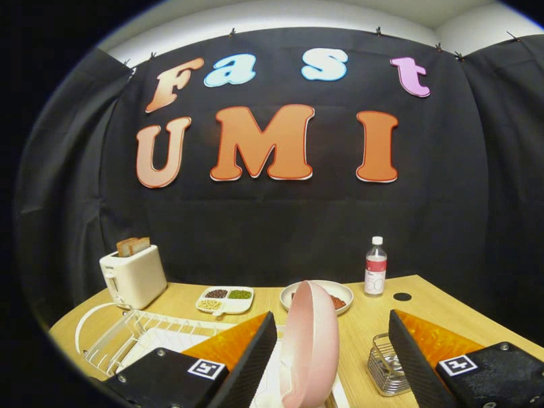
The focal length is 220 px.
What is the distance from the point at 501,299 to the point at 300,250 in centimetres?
86.3

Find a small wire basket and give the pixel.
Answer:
[385, 367]

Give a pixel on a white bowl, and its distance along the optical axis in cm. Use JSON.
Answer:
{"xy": [342, 291], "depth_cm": 53.3}

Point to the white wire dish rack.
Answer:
(129, 334)

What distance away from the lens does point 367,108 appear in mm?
669

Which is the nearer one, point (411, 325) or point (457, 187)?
point (411, 325)

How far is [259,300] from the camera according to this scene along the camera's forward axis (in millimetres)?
548

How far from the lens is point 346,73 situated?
67.8 centimetres

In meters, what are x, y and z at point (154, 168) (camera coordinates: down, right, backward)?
(-0.164, -0.470, -0.771)

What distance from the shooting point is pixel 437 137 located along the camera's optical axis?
0.636 m

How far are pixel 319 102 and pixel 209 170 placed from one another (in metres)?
0.457

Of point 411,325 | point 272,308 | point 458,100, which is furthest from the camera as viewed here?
point 458,100

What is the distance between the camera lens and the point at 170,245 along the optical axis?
75.8 cm

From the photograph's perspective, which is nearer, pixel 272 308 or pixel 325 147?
pixel 272 308

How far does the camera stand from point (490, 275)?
50.6cm

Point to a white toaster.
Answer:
(133, 275)

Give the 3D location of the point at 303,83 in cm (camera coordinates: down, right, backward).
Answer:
(-50.9, 8.2, -69.8)

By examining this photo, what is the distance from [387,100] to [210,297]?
95.2 centimetres

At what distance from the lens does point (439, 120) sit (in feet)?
2.078

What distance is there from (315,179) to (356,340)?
0.534 metres

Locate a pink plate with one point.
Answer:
[311,348]

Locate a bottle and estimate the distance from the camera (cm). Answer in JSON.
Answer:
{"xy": [375, 268], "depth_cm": 49.6}

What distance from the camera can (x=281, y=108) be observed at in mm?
703
